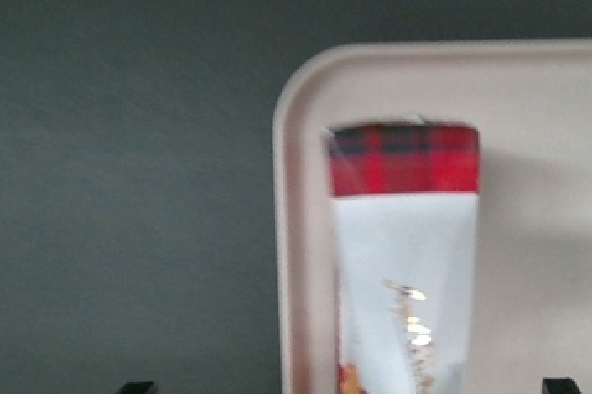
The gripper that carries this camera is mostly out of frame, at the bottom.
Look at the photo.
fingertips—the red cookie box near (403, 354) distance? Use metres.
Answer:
0.017
